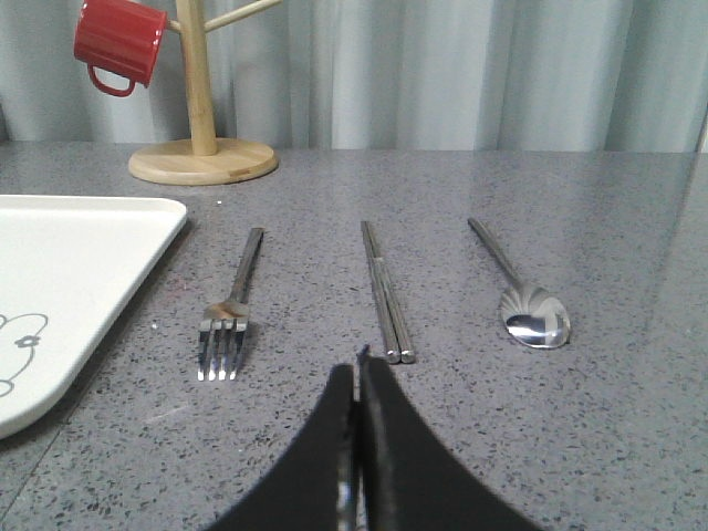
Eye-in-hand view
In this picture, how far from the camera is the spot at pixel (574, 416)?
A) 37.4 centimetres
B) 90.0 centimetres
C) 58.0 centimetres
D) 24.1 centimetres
D

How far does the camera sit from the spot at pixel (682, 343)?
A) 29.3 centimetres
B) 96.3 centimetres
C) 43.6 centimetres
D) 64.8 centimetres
A

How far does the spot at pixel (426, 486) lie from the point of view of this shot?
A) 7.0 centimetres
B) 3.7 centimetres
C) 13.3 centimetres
A

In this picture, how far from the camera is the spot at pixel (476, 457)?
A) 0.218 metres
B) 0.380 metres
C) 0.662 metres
A

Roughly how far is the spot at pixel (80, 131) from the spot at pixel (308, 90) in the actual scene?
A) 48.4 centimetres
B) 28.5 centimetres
B

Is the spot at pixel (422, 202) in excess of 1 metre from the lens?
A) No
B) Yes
A

